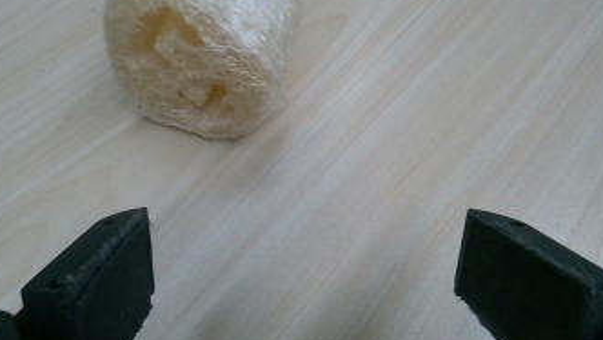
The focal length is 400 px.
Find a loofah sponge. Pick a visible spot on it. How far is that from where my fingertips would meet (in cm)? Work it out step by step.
Where the fingertips would meet: pixel (304, 231), depth ~ 11.4 cm
Loofah sponge: pixel (198, 39), depth ~ 11.7 cm
Ahead = object depth - fingertip depth = 11.7 - 11.4 = 0.3 cm
Right of the fingertips ~ -3.1 cm
Down from the fingertips ~ -5.7 cm
Distance = sqrt(ahead**2 + right**2 + down**2) = sqrt(0.3**2 + (-3.1)**2 + (-5.7)**2) = 6.5 cm
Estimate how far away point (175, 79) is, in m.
0.135
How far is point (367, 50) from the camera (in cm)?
18.3
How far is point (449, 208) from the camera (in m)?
0.146
